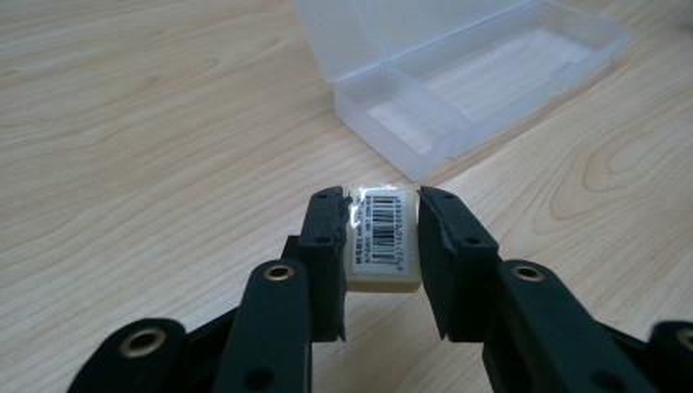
Is it the case that the barcode label @ (384, 238) is closer to the camera than the spot at (10, 266)? Return a boolean. True
distance from camera to the box @ (464, 74)? 24.5 cm
Tell me the distance from the viewpoint to the spot at (504, 292). 6.7 cm
